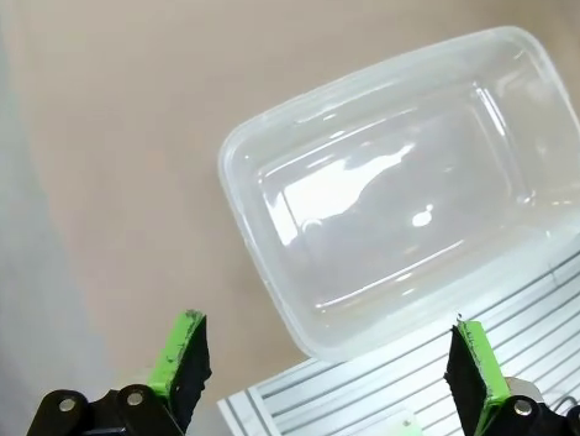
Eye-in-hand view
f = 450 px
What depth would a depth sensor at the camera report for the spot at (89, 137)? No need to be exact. About 0.44 metres
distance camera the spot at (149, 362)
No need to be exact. About 0.43 metres
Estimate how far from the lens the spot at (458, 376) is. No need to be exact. About 0.12 metres
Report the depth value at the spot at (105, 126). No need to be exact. About 0.45 metres
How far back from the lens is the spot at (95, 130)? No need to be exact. About 0.44 metres
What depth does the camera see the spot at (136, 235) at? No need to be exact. About 0.44 metres
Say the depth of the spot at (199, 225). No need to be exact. About 0.44 metres
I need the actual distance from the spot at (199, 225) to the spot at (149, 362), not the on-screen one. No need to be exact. About 0.15 metres
